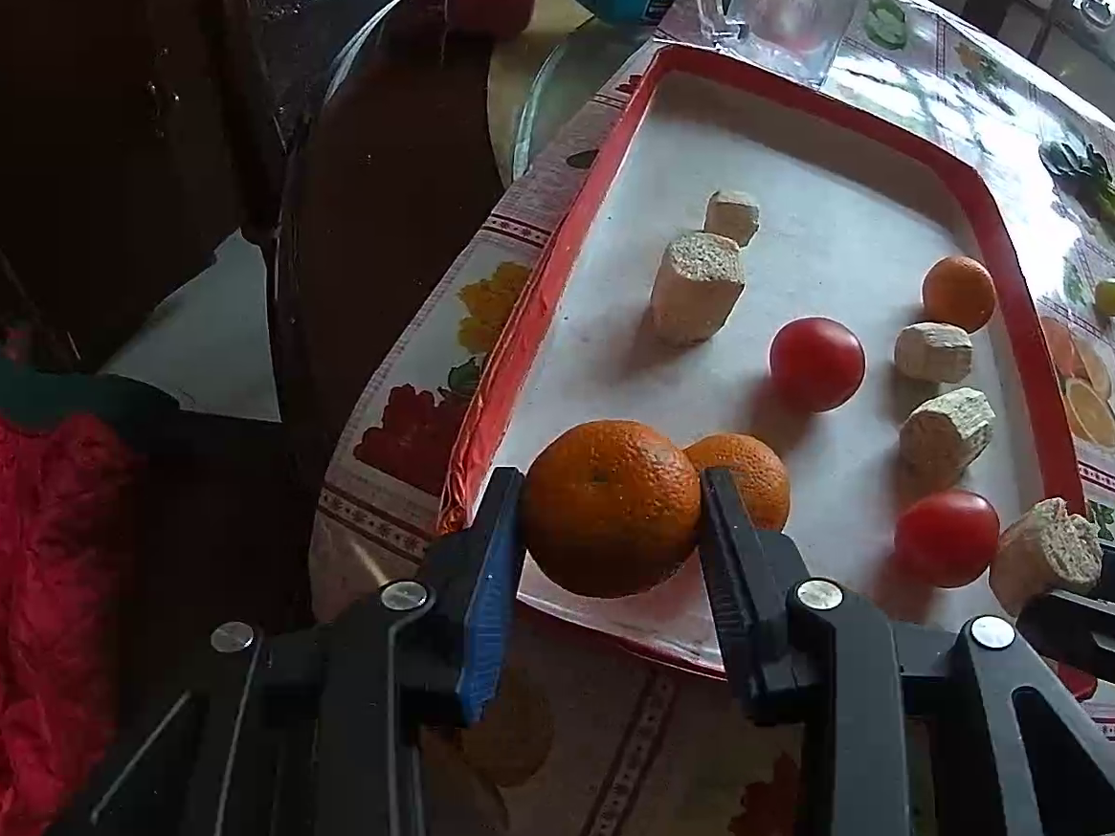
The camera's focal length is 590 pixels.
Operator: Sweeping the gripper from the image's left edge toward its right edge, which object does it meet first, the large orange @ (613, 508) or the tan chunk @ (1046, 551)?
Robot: The large orange
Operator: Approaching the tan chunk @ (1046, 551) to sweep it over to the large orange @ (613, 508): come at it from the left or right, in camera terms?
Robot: Right
